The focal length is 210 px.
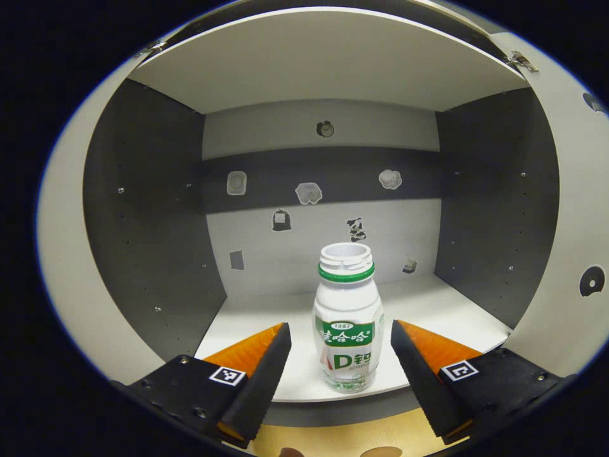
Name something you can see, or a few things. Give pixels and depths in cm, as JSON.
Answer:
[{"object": "white bottle", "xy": [348, 324], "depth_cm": 11.7}]

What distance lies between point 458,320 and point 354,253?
27.7 cm

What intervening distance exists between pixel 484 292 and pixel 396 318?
0.567 ft

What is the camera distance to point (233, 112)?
316 millimetres

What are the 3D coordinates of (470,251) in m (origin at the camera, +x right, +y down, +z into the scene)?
(0.301, 0.048, 0.279)

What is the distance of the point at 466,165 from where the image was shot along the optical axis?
26.5 cm

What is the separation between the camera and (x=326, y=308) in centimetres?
12.6

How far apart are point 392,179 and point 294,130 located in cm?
21.3

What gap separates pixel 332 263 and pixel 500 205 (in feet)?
0.95

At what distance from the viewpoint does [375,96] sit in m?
0.28

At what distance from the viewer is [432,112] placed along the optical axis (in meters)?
0.31

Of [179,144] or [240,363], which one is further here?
[179,144]

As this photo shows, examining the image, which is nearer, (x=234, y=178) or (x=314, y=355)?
(x=314, y=355)

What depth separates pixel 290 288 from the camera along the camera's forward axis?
1.329ft

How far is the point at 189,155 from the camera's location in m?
0.29

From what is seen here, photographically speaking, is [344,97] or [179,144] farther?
[344,97]

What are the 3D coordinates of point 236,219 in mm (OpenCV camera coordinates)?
(-129, -18, 370)

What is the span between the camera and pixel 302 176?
350 mm
